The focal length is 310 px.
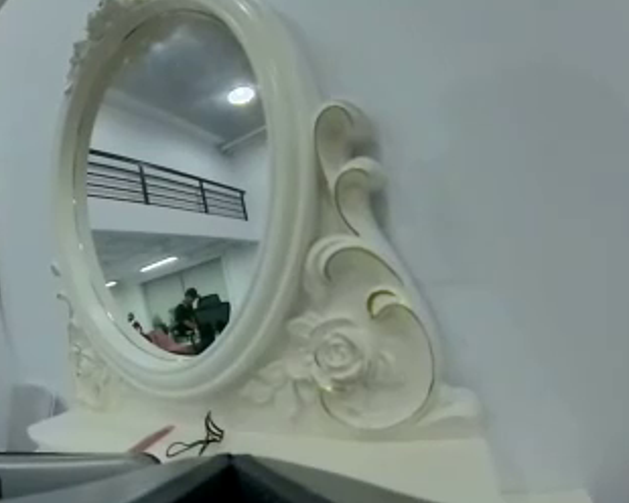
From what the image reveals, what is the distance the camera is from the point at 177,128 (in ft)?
1.39

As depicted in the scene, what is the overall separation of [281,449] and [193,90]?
486 millimetres

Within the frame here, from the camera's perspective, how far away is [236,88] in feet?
1.22

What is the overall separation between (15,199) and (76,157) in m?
0.54

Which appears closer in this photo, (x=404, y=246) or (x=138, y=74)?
(x=404, y=246)

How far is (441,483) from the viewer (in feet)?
0.64

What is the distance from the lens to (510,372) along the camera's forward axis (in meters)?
0.27

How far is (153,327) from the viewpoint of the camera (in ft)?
1.40

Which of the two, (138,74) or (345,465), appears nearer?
(345,465)

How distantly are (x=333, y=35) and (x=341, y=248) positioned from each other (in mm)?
255

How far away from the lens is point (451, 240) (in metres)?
0.29

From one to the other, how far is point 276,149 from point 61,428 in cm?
57.2

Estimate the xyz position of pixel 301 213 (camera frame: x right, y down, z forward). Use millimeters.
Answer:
(-12, -35, 291)

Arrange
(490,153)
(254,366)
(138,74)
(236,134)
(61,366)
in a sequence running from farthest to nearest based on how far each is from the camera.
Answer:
(61,366)
(138,74)
(236,134)
(254,366)
(490,153)

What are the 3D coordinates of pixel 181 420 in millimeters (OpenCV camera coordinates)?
(-180, 238, 358)

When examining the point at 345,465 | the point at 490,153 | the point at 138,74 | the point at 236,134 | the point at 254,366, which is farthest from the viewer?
the point at 138,74

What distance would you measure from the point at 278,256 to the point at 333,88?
19.9 cm

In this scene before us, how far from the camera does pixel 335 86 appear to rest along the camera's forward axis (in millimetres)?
335

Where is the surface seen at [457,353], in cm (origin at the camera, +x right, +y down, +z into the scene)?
(14.2, 9.4, 28.5)

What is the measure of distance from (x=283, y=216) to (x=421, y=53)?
225 mm

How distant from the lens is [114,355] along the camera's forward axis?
402 millimetres

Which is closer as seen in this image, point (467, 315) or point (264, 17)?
point (467, 315)

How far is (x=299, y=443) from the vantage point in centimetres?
29.0
